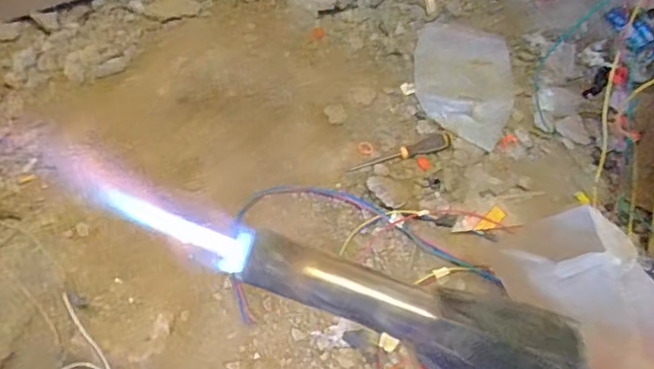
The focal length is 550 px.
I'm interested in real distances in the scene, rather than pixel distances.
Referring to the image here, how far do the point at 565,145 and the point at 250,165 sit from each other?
0.627 metres

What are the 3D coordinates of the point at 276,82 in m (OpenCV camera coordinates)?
(-0.094, -0.192, 1.043)

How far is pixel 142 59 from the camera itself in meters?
1.143

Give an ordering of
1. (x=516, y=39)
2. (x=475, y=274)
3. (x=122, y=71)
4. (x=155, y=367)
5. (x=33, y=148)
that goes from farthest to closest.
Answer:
(x=516, y=39), (x=122, y=71), (x=33, y=148), (x=475, y=274), (x=155, y=367)

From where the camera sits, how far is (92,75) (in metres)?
1.135

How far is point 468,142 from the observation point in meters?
1.067

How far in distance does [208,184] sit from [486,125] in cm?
55.5

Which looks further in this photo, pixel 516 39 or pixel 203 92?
pixel 516 39

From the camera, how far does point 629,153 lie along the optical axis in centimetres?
97.0

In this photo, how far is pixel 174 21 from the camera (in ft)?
4.024

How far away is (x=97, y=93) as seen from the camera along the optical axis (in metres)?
1.091

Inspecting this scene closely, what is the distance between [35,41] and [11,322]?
2.257 ft

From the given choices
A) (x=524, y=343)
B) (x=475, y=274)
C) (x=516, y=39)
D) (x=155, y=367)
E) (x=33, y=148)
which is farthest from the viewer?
(x=516, y=39)

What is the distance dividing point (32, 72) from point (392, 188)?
0.768m

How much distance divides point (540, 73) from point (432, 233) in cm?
50.5

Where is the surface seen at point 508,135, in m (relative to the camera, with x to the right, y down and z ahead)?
(0.363, -0.098, 1.087)

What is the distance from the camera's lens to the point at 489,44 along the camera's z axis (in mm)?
1206

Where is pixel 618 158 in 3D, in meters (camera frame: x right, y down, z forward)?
(0.555, -0.049, 1.031)

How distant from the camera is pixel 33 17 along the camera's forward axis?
122.9 cm

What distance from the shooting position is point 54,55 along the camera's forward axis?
1179mm

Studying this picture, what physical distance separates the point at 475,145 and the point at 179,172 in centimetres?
55.4

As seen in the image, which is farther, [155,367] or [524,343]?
[155,367]
